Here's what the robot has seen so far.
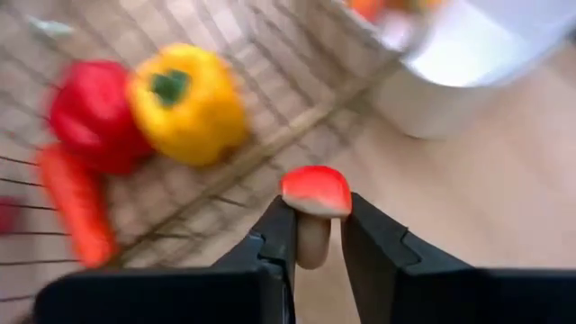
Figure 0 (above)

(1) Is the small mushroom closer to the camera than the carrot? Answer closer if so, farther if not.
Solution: Closer.
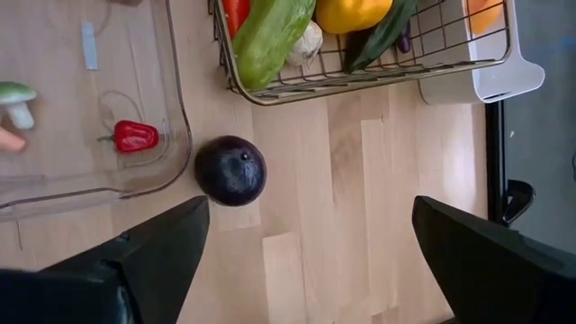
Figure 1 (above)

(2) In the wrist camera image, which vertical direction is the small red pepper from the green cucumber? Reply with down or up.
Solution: Down.
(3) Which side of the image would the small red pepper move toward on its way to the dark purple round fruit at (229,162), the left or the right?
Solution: Right.
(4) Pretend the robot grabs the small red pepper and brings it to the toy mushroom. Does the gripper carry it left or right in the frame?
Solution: Left.
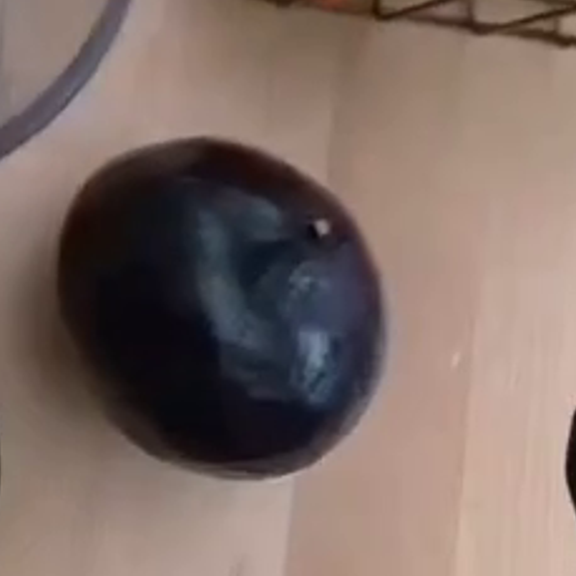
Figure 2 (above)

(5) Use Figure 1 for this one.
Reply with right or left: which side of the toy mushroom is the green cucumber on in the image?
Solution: Right.
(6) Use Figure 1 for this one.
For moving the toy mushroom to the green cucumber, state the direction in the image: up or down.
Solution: Up.
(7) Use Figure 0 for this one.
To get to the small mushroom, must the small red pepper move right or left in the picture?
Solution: Right.
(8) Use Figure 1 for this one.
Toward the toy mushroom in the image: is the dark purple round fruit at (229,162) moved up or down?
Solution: Up.
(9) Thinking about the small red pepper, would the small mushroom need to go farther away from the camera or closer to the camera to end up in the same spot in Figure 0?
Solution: Farther.
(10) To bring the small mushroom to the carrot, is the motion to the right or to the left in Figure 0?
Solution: Left.
